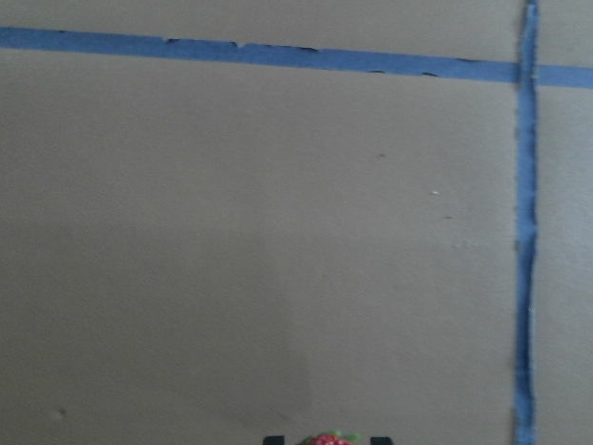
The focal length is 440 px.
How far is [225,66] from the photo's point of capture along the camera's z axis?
19.9 centimetres

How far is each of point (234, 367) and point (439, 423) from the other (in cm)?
9.1

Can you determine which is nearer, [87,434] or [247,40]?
[87,434]

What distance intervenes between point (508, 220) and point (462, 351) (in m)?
0.062

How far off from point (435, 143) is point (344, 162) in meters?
0.043

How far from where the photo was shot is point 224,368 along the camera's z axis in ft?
0.607

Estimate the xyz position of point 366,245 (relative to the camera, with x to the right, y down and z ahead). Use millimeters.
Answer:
(31, 10, 194)

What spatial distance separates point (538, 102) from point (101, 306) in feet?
0.703

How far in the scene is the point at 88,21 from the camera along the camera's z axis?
0.197m

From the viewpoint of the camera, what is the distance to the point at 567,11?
21.1 centimetres

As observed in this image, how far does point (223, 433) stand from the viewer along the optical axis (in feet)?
0.598

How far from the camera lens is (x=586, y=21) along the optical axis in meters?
0.211

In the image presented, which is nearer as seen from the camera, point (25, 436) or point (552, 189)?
point (25, 436)

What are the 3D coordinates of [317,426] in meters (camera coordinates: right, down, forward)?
(0.009, 0.085, 0.185)

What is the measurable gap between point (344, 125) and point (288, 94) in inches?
1.12

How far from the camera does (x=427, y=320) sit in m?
0.193

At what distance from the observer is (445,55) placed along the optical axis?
0.205m

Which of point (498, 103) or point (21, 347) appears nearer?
point (21, 347)

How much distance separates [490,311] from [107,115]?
0.617ft

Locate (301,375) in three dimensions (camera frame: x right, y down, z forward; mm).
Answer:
(2, 65, 187)

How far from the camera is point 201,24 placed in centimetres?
20.0
